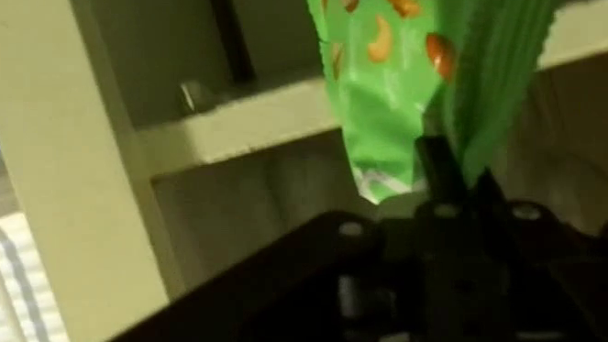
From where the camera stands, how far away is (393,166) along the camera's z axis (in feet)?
0.57

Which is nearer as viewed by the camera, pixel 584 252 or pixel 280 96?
pixel 584 252

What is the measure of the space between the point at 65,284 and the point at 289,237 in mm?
178

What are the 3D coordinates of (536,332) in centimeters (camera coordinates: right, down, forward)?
(3.5, 2.4, 10.3)

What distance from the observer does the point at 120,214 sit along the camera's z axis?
262 millimetres

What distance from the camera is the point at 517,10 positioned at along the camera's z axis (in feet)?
0.50

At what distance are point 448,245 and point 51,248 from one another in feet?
0.64

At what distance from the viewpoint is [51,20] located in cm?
25.3

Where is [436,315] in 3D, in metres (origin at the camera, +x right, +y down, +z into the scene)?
(0.018, 0.019, 0.092)

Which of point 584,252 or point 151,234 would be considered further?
point 151,234

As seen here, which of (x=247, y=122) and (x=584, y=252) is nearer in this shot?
(x=584, y=252)

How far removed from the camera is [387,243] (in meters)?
0.13

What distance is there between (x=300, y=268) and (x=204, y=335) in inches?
0.81

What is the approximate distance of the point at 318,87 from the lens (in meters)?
0.26

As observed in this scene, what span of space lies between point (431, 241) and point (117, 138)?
17.1cm

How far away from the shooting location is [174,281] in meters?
0.27

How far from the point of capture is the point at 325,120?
264 mm

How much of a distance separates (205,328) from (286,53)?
47.7 centimetres

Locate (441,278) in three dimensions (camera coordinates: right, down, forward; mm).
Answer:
(20, 16, 100)

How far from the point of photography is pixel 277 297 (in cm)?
10.3

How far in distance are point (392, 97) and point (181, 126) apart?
0.416 ft
